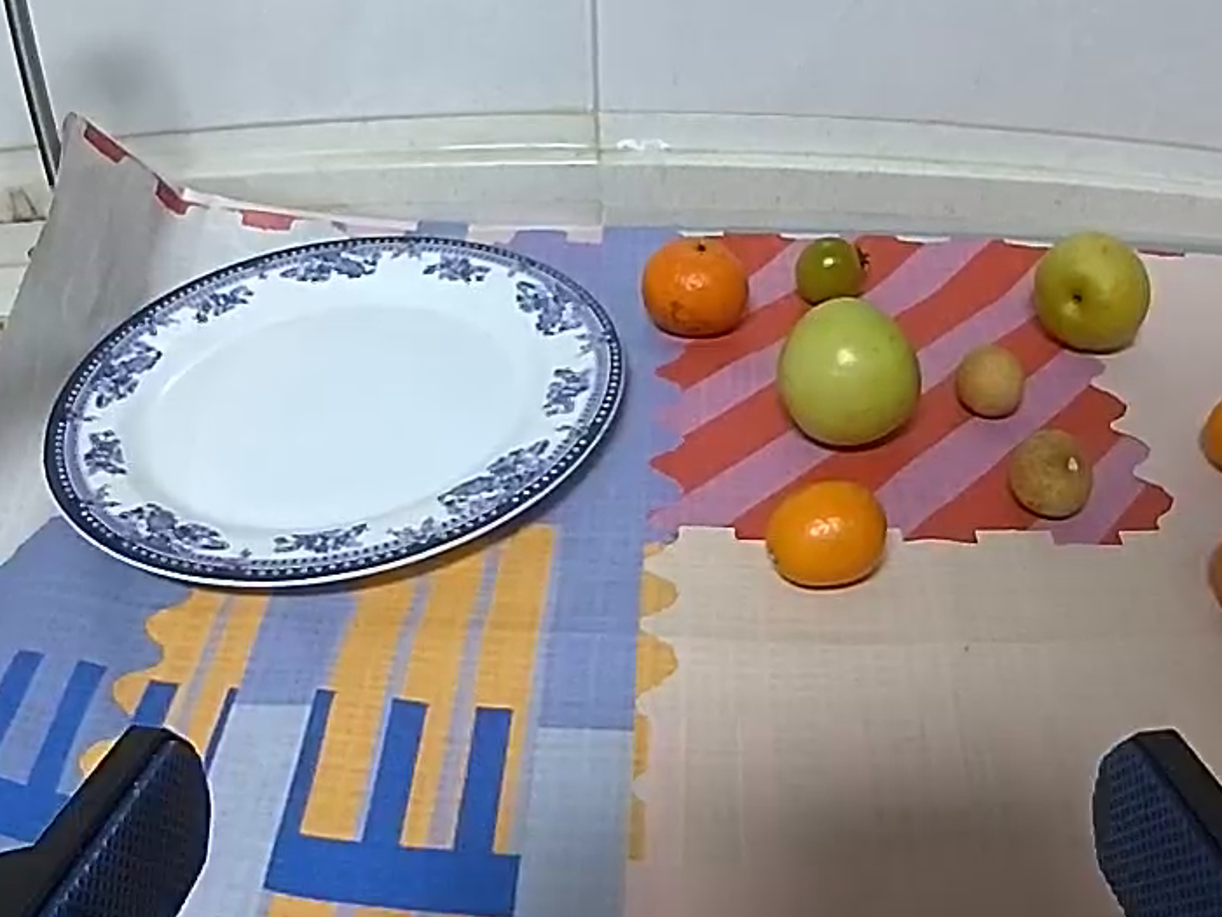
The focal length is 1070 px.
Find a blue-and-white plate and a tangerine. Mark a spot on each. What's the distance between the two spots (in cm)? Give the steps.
Blue-and-white plate: pixel (329, 407), depth ~ 39.2 cm
Tangerine: pixel (697, 290), depth ~ 41.7 cm
Offset in the image plane ~ 14.7 cm
Depth offset = 41.7 - 39.2 = 2.5 cm
Distance = sqrt(offset in the image plane**2 + depth offset**2) = sqrt(14.7**2 + 2.5**2) = 14.9 cm
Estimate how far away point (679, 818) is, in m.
0.254
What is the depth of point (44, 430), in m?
0.371
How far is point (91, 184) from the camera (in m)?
0.404
